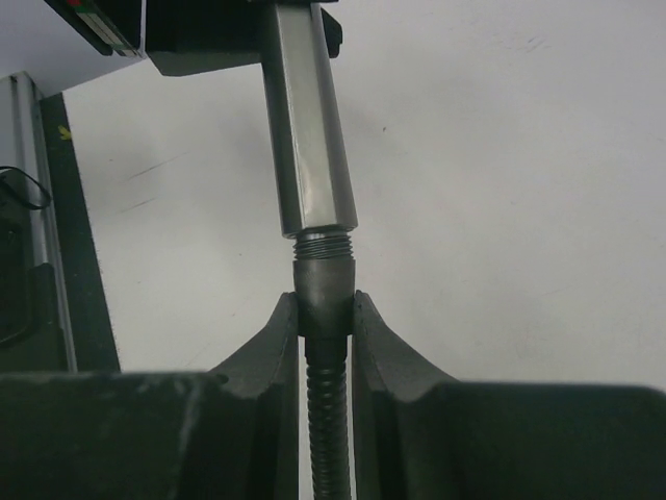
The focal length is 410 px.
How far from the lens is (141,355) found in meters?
0.27

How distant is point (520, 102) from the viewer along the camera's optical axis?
1.212 feet

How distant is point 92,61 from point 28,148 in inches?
7.78

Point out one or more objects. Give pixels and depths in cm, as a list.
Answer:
- ribbed hose [331,417]: 13.1 cm
- hose fitting [325,285]: 13.1 cm

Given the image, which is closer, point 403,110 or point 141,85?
point 403,110

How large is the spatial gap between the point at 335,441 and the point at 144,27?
0.17 meters

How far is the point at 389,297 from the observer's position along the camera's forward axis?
10.79 inches

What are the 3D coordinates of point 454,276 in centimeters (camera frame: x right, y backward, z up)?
(8.2, -27.7, -1.4)

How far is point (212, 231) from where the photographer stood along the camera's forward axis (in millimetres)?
326

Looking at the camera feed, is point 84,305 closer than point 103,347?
No

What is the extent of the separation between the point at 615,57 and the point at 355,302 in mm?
427

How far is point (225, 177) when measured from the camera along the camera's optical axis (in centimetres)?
36.0

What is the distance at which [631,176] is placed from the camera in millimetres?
307

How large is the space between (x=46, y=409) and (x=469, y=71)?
45.1 centimetres

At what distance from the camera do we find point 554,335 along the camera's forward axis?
0.805ft

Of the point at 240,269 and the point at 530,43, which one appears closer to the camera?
the point at 240,269

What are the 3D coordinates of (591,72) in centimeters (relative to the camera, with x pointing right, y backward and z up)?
(24.5, -38.3, 17.4)

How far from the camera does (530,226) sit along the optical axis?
292 millimetres
